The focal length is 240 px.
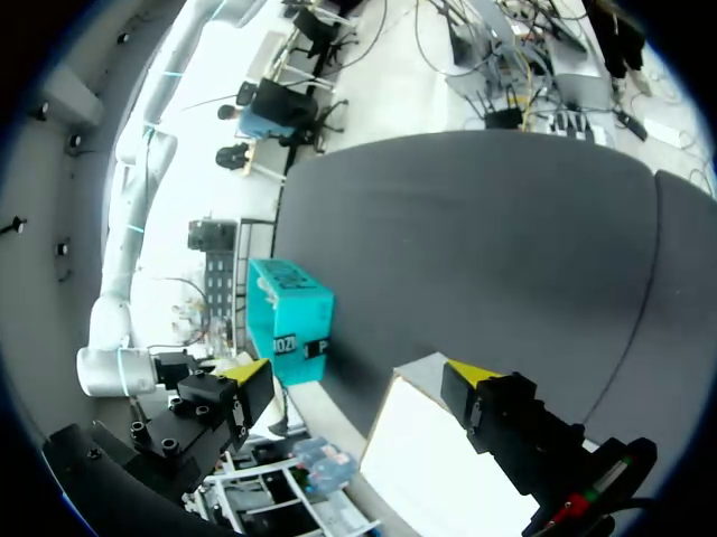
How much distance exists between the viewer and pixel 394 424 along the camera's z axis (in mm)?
296

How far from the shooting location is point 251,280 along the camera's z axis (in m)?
0.855

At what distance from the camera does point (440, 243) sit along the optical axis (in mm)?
361

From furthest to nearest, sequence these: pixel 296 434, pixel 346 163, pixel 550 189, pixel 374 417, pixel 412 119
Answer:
pixel 296 434 → pixel 412 119 → pixel 346 163 → pixel 374 417 → pixel 550 189

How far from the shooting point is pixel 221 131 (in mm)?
2328

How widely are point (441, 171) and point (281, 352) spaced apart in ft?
1.792

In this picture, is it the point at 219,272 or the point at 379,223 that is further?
the point at 219,272

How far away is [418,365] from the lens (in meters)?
0.314

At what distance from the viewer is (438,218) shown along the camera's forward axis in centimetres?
36.4

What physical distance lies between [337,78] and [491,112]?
2369 mm

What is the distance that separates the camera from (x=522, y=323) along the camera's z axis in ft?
0.819

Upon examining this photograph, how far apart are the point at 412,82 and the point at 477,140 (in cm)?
158.4

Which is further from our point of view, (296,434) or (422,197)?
(296,434)

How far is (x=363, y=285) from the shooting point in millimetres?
522

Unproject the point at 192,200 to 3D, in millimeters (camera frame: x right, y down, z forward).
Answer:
(-2173, -962, 2420)

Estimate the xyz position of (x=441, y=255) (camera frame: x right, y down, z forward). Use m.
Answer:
(0.132, -0.030, 0.360)

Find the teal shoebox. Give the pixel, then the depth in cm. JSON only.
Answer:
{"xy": [290, 324], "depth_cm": 55.8}

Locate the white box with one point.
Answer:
[449, 477]

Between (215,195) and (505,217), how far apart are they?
3.247m
